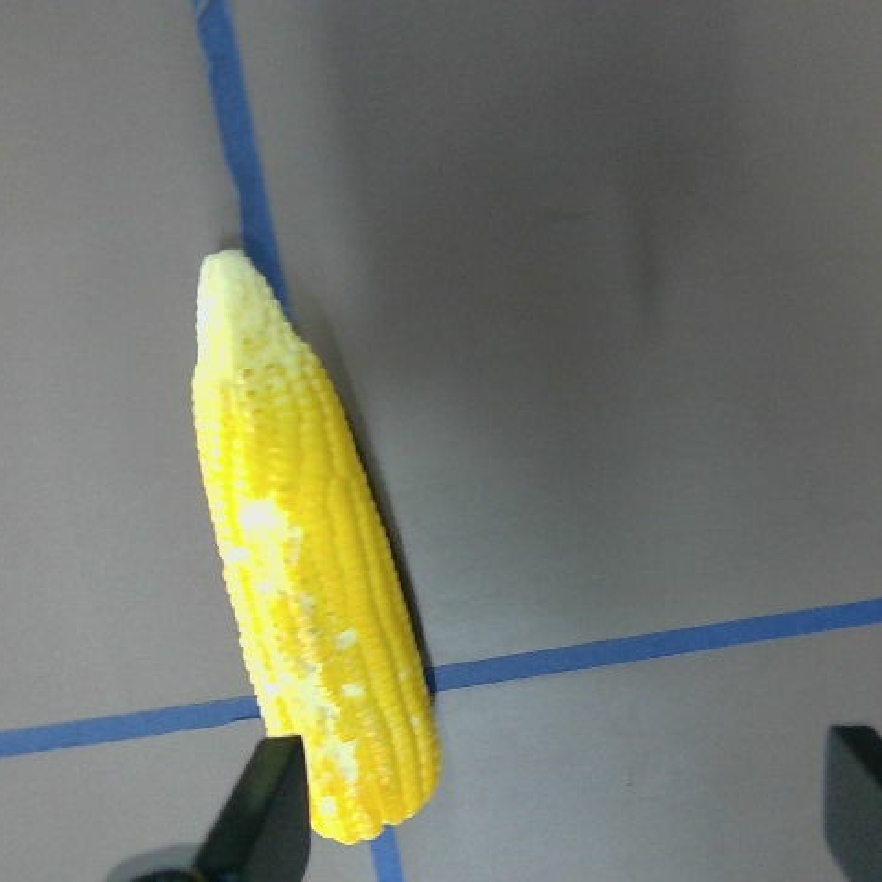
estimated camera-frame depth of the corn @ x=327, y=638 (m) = 0.249
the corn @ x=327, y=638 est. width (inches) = 1.8
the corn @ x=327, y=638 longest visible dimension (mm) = 184
